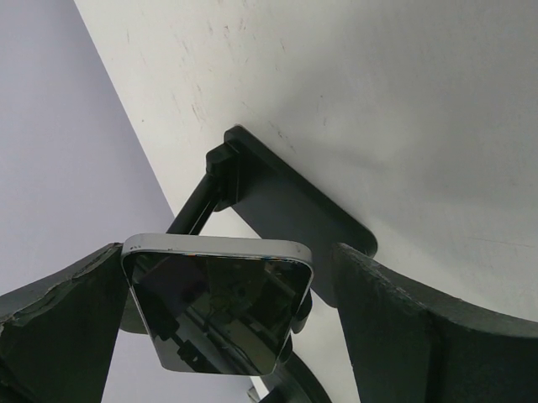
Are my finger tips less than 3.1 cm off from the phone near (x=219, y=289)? Yes.
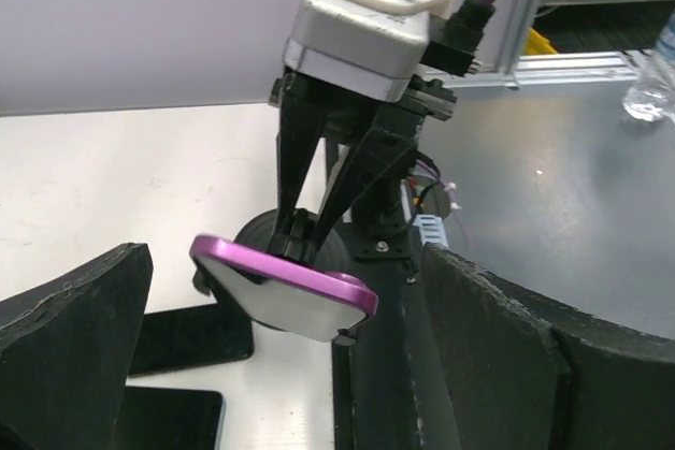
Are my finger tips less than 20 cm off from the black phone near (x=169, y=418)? No.
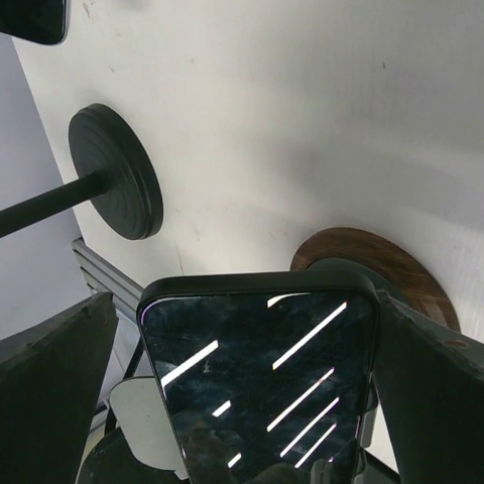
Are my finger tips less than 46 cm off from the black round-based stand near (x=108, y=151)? Yes.
